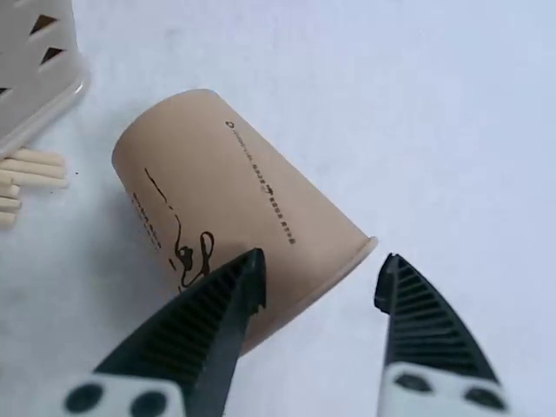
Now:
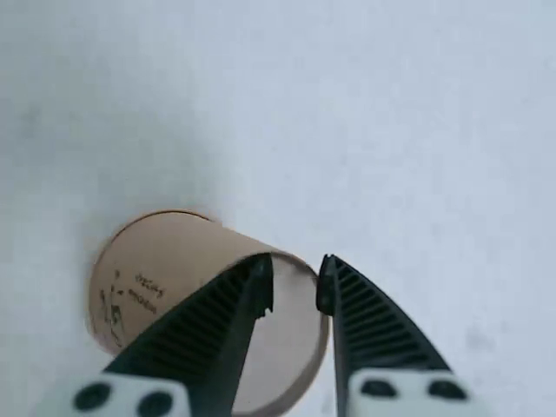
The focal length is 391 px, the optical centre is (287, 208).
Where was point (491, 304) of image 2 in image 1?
out of view
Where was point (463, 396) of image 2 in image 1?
on the gripper
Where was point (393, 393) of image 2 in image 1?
on the gripper
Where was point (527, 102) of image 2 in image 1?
out of view
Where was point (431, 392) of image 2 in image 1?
on the gripper
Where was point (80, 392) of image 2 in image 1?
on the gripper
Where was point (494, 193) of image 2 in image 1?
out of view
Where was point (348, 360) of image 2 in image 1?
on the gripper
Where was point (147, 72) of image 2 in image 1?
out of view
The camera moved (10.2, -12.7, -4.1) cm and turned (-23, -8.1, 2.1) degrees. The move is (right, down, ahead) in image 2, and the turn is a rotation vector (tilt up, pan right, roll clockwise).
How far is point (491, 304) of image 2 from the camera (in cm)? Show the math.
Match in image 1: out of view, so can't triangulate
Estimated depth ~ 21.8 cm
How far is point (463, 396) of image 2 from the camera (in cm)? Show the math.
Match in image 1: it moves with the camera, so can't triangulate
Estimated depth ~ 7.6 cm
